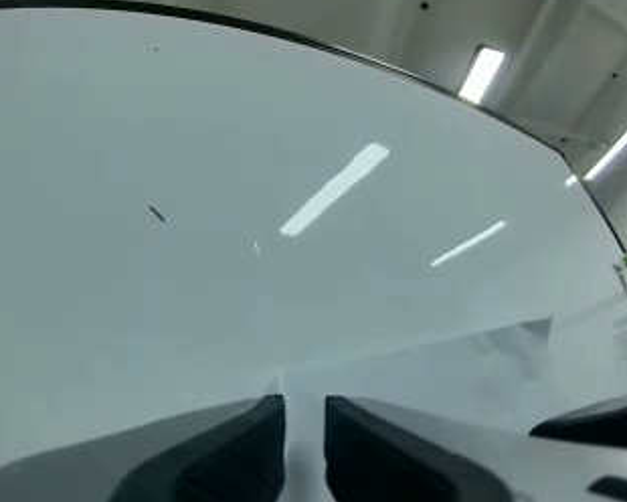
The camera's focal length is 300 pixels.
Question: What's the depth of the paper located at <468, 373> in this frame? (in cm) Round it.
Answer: 15

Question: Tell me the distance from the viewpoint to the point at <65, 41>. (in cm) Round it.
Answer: 18

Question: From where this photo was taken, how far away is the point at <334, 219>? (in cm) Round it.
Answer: 18

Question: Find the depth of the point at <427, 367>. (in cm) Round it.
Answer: 15

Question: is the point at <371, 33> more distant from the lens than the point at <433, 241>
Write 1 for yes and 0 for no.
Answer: 1

